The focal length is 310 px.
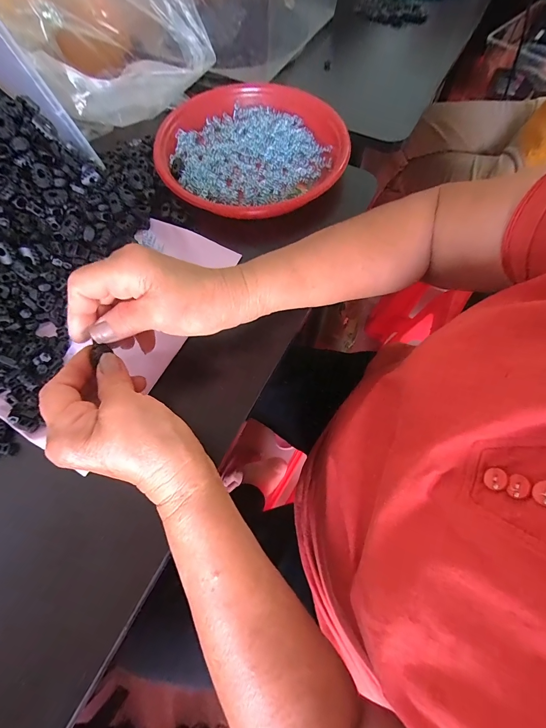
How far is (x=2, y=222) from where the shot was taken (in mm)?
298

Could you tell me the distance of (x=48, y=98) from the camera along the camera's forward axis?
0.990 feet

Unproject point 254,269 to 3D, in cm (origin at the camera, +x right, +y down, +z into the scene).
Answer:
(-1.4, -7.6, 24.6)

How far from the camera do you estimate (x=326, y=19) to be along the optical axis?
21.02 inches

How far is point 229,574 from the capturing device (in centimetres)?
19.9

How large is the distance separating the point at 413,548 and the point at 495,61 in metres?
1.229

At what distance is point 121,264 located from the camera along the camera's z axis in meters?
0.200

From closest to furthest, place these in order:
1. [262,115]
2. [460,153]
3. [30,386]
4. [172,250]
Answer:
[30,386]
[172,250]
[262,115]
[460,153]

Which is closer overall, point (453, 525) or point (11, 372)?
point (453, 525)

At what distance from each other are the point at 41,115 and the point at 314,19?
0.519m

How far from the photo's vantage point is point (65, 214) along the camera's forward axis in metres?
0.328

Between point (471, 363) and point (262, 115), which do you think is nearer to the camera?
point (471, 363)

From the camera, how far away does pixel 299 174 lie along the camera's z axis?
0.386m

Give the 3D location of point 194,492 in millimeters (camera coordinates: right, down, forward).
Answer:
(-52, 85, 205)

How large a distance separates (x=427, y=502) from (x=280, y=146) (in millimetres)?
427

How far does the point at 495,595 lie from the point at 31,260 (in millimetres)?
444

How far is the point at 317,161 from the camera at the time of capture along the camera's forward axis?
39.9 centimetres

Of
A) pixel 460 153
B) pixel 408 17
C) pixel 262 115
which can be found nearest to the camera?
pixel 262 115

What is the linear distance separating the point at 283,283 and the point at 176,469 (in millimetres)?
159

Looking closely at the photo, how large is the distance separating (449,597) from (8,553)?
605mm

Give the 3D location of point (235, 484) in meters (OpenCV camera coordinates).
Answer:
(-0.111, 0.357, 0.912)

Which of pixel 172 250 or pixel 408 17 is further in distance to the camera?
pixel 408 17

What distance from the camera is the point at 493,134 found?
2.209 feet
